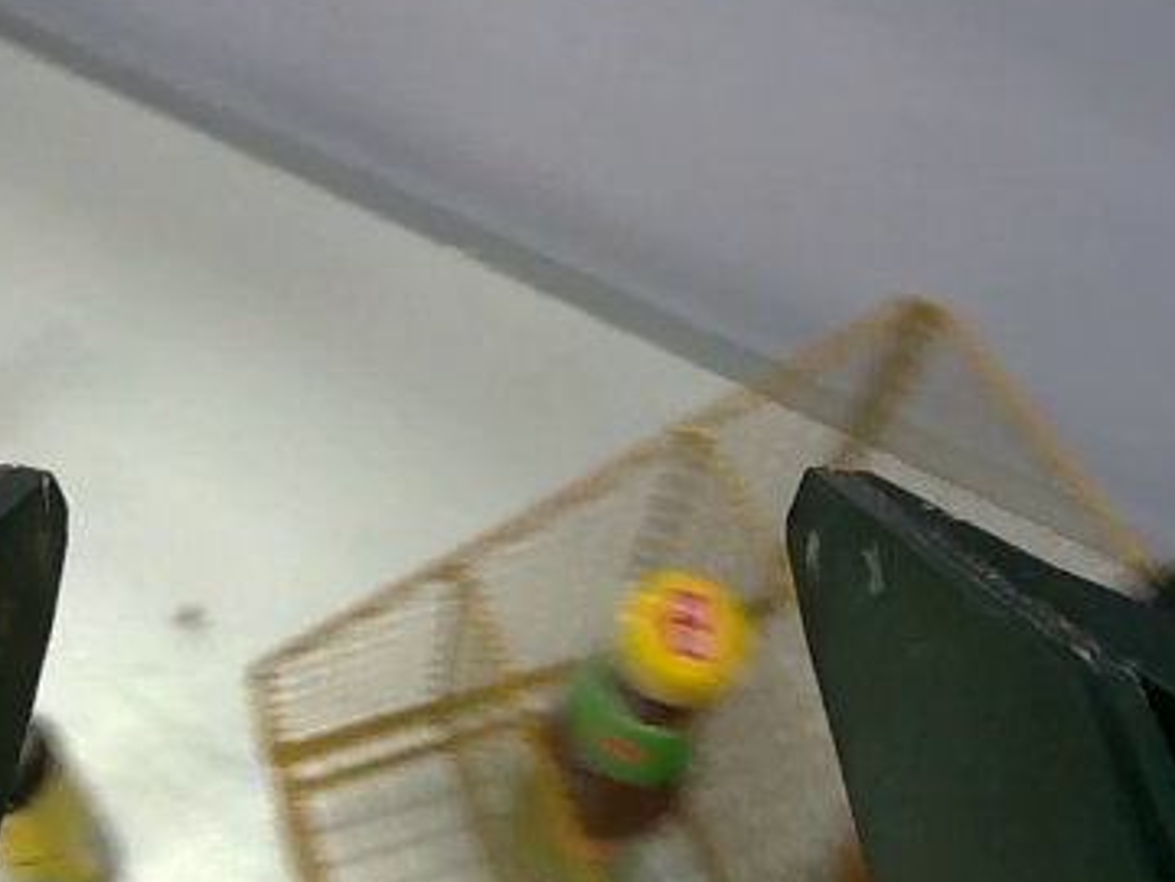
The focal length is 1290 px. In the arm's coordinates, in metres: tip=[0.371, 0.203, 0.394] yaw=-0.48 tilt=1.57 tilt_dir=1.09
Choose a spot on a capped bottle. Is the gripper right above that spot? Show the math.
Capped bottle: at (644, 697)
Going straight down, the gripper lands: below the image
Gap right in the image ~ 0.064 m
Gap up in the image ~ 0.064 m
Image right, in the arm's axes = (cos(yaw), sin(yaw)) = (cos(-0.48), sin(-0.48)) = (0.887, -0.462)
Image up, in the arm's axes = (-sin(yaw), cos(yaw)) = (0.462, 0.887)
Move = gap right * image right + gap up * image up = 0.064 * (0.887, -0.462) + 0.064 * (0.462, 0.887) = (0.086, 0.027) m
New position = tip + move = (0.371, 0.203) + (0.086, 0.027) = (0.457, 0.230) m
Length of the move = sqrt(0.086**2 + 0.027**2) = 0.090 m
Lined up (within 0.02 m)? 0.090 >= 0.02, so no
